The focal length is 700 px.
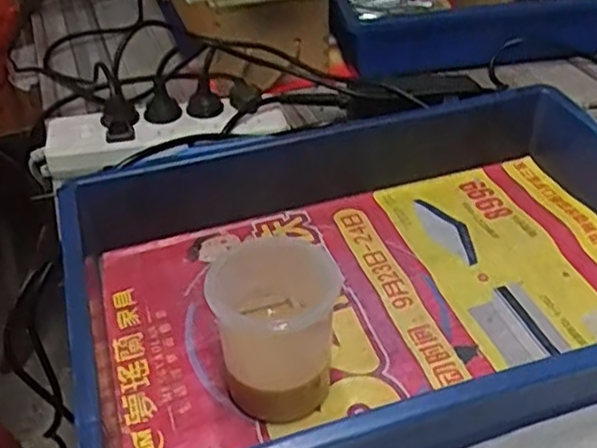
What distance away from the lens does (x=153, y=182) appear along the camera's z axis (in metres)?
0.536

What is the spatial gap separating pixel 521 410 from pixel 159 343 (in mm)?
241

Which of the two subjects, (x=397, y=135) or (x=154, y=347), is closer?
(x=154, y=347)

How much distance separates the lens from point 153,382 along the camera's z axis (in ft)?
1.515

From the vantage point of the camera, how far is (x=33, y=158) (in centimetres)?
63.9

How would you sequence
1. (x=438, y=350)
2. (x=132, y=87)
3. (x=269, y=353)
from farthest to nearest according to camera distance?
1. (x=132, y=87)
2. (x=438, y=350)
3. (x=269, y=353)

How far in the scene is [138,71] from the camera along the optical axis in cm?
68.2

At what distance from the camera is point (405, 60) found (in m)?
0.734

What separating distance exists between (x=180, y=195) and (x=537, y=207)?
0.955ft

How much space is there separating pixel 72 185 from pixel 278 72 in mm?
300

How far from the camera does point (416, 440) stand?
377 millimetres

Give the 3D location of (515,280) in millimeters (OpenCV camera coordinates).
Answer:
(159, 42, 516)

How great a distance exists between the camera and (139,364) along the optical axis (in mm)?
472

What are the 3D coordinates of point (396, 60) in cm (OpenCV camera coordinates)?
(10.3, -17.1, 73.2)

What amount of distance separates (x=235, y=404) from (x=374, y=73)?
16.26 inches

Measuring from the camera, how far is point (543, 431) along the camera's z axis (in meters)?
0.414

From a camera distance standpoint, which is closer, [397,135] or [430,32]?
[397,135]

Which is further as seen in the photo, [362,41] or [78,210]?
[362,41]

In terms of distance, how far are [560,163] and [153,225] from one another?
344 millimetres

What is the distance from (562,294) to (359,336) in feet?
0.497

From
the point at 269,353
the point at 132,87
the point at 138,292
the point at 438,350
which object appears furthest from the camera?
the point at 132,87

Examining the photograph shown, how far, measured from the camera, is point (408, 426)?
36.3cm

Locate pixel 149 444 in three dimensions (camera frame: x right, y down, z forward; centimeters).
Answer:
(-9.0, 13.3, 42.5)
